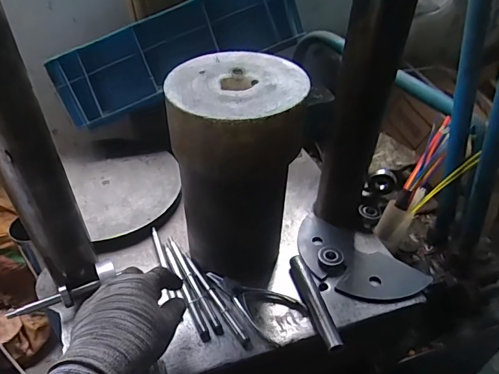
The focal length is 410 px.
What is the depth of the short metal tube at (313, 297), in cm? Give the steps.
Opposite edges: (291, 257), (336, 350)
Real span ≈ 13.1 cm
Apparent span = √((336 - 291)² + (350 - 257)²) = 103 px
Distance from the camera = focal length · real span / apparent span = 410 · 13.1 / 103 = 52.1 cm
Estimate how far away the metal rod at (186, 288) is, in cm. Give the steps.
Opposite edges: (166, 243), (208, 341)
Real span ≈ 14.2 cm
Apparent span = √((208 - 166)² + (341 - 243)²) = 107 px
Distance from the camera = focal length · real span / apparent span = 410 · 14.2 / 107 = 54.4 cm
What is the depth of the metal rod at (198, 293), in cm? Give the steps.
Opposite edges: (170, 238), (221, 334)
Real span ≈ 14.6 cm
Apparent span = √((221 - 170)² + (334 - 238)²) = 109 px
Distance from the camera = focal length · real span / apparent span = 410 · 14.6 / 109 = 54.9 cm
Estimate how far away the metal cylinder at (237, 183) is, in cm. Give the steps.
Opposite edges: (249, 51), (215, 274)
Real span ≈ 27.8 cm
Apparent span = √((249 - 215)² + (274 - 51)²) = 226 px
Distance from the camera = focal length · real span / apparent span = 410 · 27.8 / 226 = 50.4 cm
